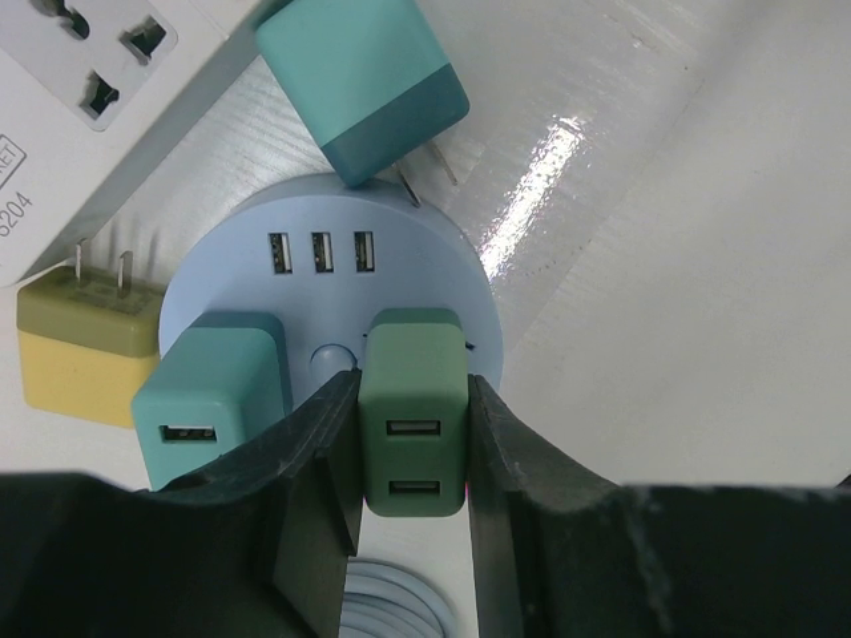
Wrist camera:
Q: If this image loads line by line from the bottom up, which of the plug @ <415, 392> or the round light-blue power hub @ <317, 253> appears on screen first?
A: the plug
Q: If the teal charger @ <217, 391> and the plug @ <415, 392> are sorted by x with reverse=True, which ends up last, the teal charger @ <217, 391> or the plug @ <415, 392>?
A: the teal charger
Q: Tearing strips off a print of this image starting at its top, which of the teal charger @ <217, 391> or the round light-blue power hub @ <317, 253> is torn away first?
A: the round light-blue power hub
